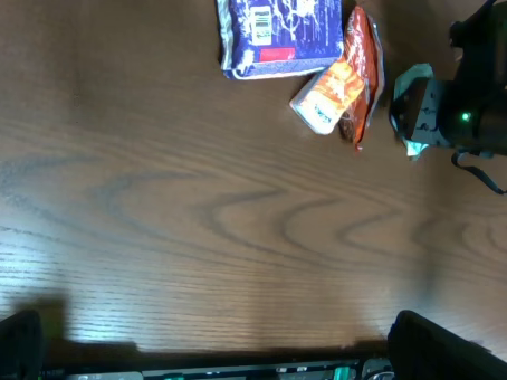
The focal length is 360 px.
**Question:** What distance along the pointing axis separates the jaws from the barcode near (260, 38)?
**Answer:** 30.2 cm

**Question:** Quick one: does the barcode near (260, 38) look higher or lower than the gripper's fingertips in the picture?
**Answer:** Higher

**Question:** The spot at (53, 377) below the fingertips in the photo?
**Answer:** Yes

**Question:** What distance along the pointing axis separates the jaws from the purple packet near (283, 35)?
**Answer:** 31.2 cm

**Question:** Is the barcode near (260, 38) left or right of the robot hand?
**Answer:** Right

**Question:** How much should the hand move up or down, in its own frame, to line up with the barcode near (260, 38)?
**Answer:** Up: 6.1 cm

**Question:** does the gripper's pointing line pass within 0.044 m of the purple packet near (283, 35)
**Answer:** No

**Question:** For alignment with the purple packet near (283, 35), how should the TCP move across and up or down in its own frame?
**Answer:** Right: 6.6 cm, up: 6.3 cm

